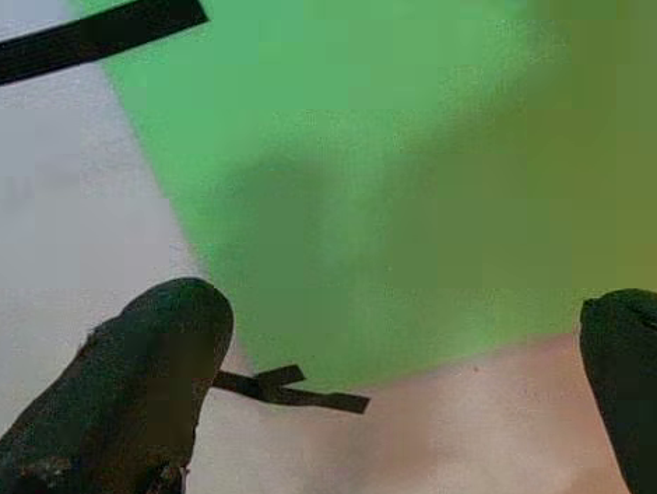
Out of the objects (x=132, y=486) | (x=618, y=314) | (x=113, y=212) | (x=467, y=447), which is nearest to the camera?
(x=132, y=486)

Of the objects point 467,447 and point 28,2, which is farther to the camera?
point 467,447

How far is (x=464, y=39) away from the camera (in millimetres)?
284

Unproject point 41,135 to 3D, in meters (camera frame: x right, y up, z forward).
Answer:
(-0.142, 0.055, 0.291)

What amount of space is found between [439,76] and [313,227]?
0.350 ft

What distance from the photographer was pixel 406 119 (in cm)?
30.0

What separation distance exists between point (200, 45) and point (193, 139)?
47 mm

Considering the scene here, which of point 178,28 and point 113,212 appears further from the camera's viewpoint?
point 113,212

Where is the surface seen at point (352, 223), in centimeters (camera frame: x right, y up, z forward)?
(1.4, 1.3, 33.0)

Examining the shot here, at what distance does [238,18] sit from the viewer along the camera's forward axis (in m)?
0.273

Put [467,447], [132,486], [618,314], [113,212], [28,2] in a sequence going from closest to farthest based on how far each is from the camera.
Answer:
1. [132,486]
2. [618,314]
3. [28,2]
4. [113,212]
5. [467,447]

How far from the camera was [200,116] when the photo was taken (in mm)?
293

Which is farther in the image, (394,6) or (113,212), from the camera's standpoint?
(113,212)

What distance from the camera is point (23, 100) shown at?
282 mm

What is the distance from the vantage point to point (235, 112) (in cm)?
29.4

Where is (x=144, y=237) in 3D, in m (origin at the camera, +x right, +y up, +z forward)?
(-0.103, 0.005, 0.324)

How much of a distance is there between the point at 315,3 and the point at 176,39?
0.068 meters

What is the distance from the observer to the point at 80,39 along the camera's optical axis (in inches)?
10.68

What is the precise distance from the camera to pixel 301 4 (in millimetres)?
272

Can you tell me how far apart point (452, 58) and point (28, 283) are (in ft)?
0.861

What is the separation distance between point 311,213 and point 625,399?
251 millimetres

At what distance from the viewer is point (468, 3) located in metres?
0.276

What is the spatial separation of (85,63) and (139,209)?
0.078 meters
